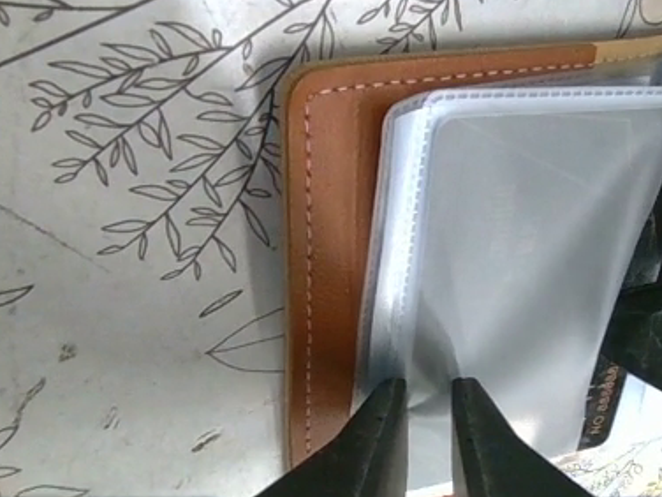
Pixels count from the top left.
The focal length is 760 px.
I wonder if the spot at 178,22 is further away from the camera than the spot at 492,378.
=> no
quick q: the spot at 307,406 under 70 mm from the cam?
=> no
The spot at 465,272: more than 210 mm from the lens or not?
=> no
